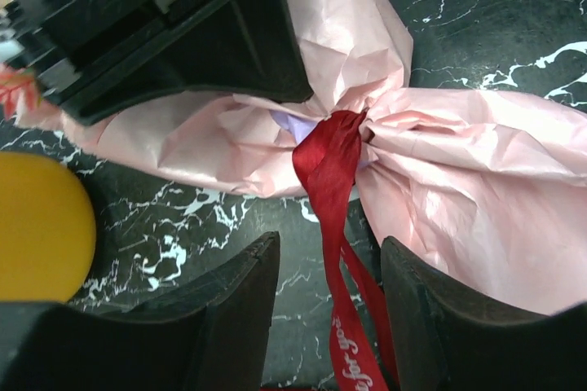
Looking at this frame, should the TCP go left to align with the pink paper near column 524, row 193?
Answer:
No.
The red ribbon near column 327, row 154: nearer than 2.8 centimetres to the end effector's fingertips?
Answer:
No.
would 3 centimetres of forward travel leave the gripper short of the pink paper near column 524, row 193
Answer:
No.
